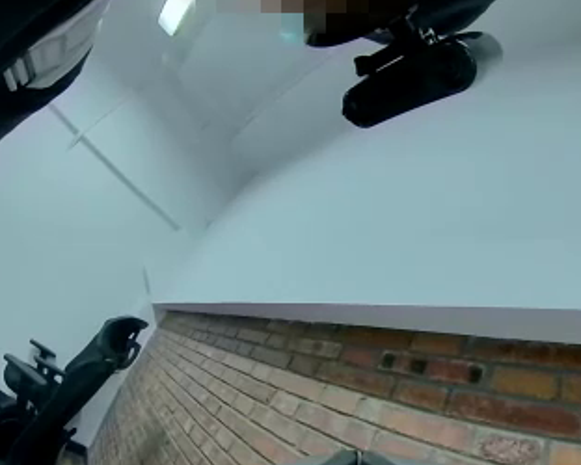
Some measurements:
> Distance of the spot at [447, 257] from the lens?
46.4 centimeters
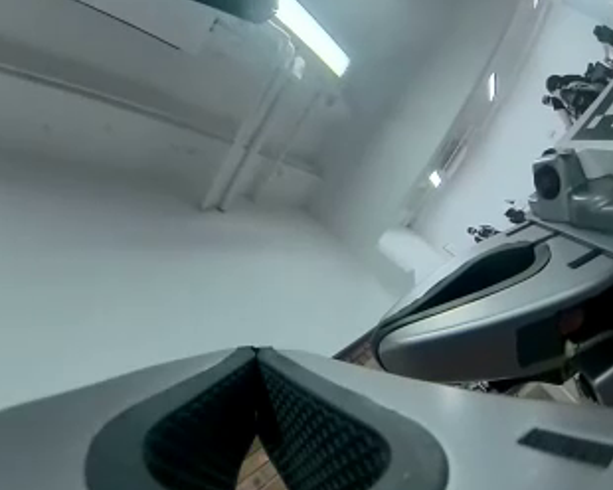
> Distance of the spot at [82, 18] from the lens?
114.7 centimeters
